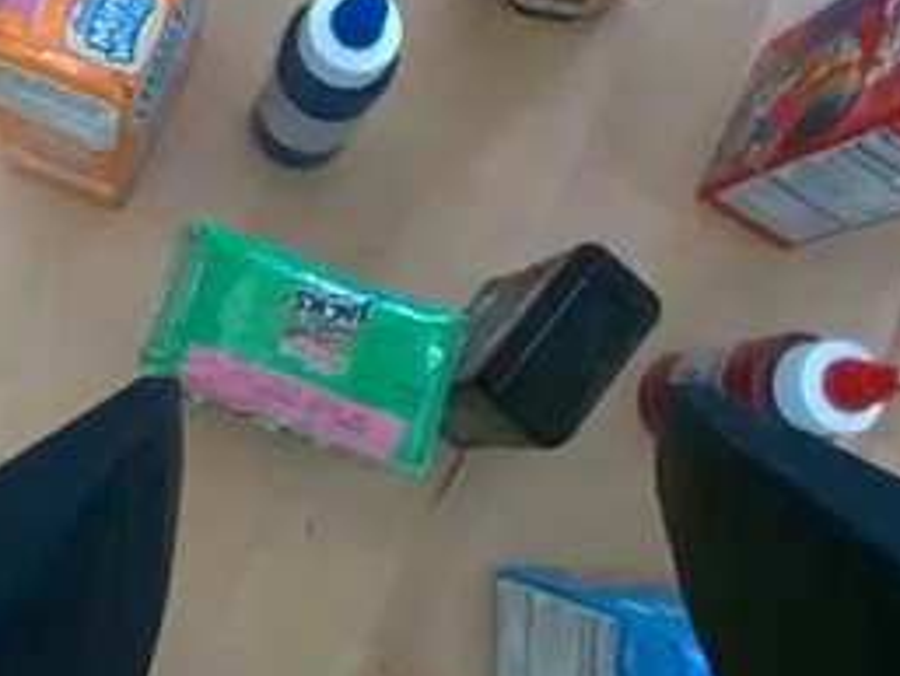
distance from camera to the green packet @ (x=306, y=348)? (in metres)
About 0.263 metres
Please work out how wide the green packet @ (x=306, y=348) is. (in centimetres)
About 3.9 centimetres
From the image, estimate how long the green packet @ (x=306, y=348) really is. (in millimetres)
About 71 millimetres
